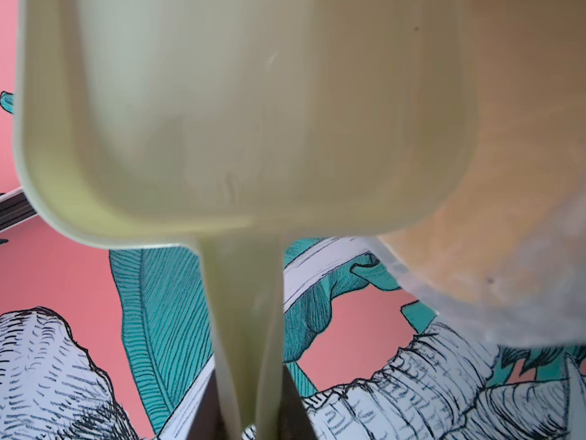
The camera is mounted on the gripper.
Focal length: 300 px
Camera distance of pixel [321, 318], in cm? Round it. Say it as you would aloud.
forty-two centimetres

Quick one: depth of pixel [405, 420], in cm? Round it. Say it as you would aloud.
thirty-nine centimetres

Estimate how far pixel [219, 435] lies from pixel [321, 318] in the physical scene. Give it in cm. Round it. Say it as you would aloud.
thirty-seven centimetres

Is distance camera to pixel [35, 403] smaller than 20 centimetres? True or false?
false

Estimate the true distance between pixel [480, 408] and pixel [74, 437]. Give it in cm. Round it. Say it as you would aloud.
forty-nine centimetres

